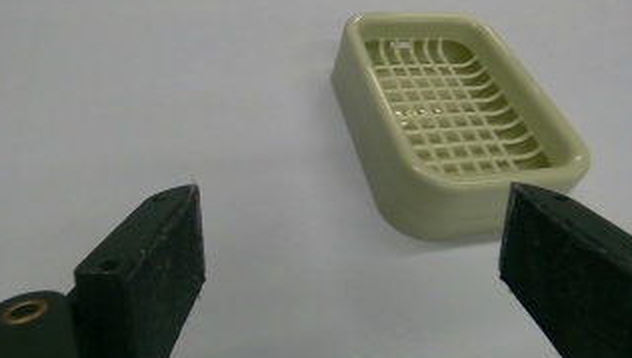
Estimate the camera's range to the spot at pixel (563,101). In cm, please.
About 26.3 cm.
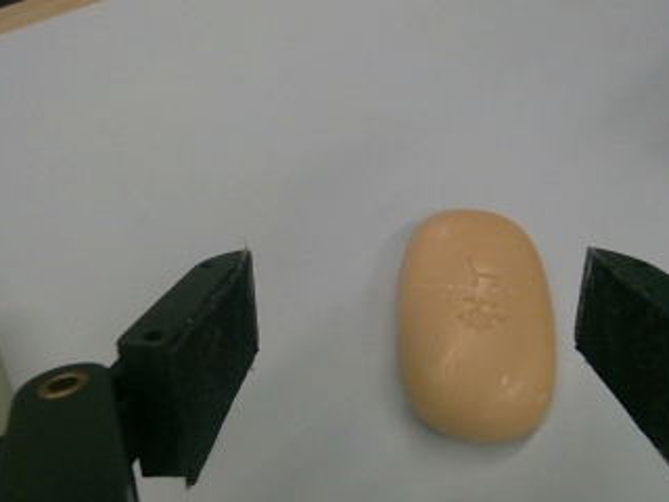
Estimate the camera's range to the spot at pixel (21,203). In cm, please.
About 22.4 cm.
